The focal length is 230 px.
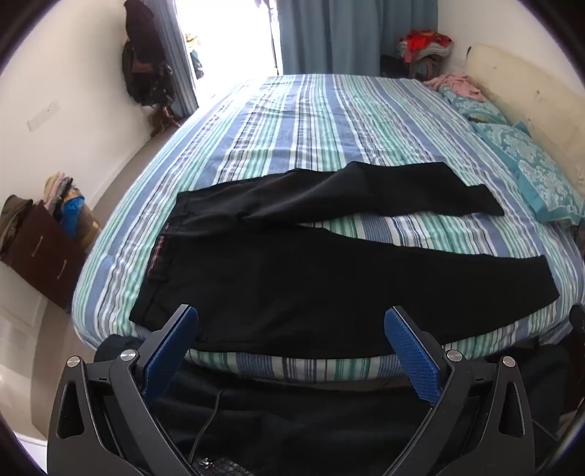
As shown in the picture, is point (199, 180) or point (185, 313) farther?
point (199, 180)

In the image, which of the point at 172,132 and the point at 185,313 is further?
the point at 172,132

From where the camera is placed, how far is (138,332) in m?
0.311

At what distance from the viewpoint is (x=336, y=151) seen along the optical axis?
60.5 centimetres

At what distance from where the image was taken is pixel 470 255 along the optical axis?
1.126 ft

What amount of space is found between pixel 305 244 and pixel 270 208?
0.096m

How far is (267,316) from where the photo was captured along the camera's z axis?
0.997ft

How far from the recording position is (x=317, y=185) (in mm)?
451

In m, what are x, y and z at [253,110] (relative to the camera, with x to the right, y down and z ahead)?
(-0.160, -0.585, 0.879)

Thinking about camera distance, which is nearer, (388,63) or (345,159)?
(345,159)

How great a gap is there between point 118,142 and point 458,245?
260.0 centimetres

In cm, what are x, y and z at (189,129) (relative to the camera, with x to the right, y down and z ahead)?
(-44.5, -50.1, 84.6)

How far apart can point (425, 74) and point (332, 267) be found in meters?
2.482

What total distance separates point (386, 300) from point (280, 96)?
1.087m

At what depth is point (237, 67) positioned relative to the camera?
2.331m

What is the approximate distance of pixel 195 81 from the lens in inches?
83.38

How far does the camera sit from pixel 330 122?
29.43 inches

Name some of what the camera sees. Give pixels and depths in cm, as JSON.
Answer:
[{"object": "striped bed", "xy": [310, 121], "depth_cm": 76.2}]
